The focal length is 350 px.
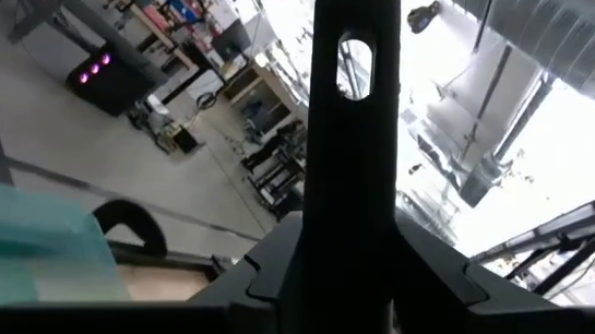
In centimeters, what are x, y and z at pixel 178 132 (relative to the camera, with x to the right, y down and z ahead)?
(-119.2, -34.4, 359.6)

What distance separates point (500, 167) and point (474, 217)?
99.3cm

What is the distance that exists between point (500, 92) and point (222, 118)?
134.20 inches

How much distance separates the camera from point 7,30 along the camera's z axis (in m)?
2.447

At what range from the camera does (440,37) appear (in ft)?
10.414

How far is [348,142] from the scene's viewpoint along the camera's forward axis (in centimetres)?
8.9

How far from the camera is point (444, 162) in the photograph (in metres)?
4.307

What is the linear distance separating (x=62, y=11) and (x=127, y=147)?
3.456 ft

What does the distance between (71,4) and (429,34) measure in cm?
292.5

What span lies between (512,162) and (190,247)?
114.10 inches

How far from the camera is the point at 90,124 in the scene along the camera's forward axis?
2.487 metres

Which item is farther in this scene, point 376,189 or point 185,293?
point 185,293

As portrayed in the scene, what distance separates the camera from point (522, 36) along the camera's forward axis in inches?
77.52

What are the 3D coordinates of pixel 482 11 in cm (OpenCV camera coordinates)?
(109.8, -92.5, 205.8)

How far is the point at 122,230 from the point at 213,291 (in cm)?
42.3

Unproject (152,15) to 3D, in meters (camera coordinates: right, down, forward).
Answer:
(-1.151, -1.200, 2.847)

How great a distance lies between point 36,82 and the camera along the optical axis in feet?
7.508

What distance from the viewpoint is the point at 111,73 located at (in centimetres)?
267.6

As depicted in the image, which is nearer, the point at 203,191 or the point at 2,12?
the point at 2,12

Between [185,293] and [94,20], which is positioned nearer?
[185,293]

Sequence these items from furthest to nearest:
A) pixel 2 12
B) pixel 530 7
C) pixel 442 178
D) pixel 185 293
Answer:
pixel 442 178, pixel 2 12, pixel 530 7, pixel 185 293

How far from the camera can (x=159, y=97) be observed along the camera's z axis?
3699 millimetres

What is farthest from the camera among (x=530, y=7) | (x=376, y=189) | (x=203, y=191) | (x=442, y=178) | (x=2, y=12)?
(x=442, y=178)
